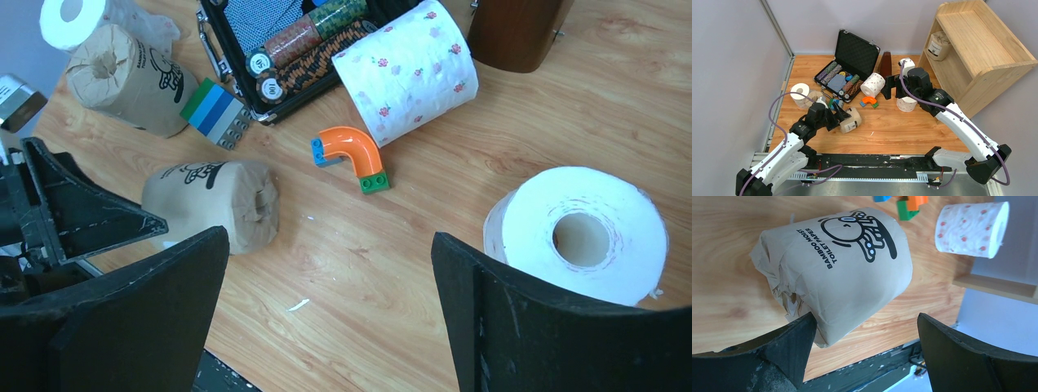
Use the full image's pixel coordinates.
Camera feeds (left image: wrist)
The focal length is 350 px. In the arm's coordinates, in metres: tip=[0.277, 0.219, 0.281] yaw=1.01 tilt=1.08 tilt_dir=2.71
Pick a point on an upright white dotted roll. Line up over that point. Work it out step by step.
Upright white dotted roll: pixel (581, 237)
Where the gripper would land: (396, 251)
Offset right in the image: about 0.152 m
Offset up in the image: about 0.006 m
Image right, in the arm's axes = (cos(yaw), sin(yaw)) = (cos(1.01), sin(1.01)) = (0.532, 0.847)
Image up, in the arm's axes = (-sin(yaw), cos(yaw)) = (-0.847, 0.532)
Move = offset right * image right + offset up * image up = 0.152 * (0.532, 0.847) + 0.006 * (-0.847, 0.532) = (0.076, 0.132) m
Target = tip + move = (0.277, 0.219) + (0.076, 0.132) = (0.353, 0.351) m
Length of the move = sqrt(0.076^2 + 0.132^2) = 0.152 m
Lined up to begin with (within 0.02 m)? 0.152 >= 0.02, so no
